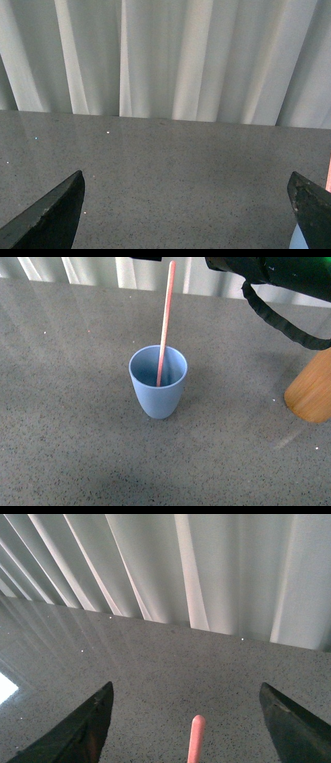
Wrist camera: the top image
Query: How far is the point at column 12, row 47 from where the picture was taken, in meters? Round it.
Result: Somewhere near 0.59m.
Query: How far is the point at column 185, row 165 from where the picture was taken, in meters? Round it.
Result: Somewhere near 0.52m.
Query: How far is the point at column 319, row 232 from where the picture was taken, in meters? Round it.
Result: Somewhere near 0.08m.
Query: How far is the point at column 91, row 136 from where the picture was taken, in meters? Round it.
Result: Somewhere near 0.60m.
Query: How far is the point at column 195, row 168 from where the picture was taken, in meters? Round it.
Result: Somewhere near 0.51m.
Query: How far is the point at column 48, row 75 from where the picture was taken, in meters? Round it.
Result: Somewhere near 0.66m.
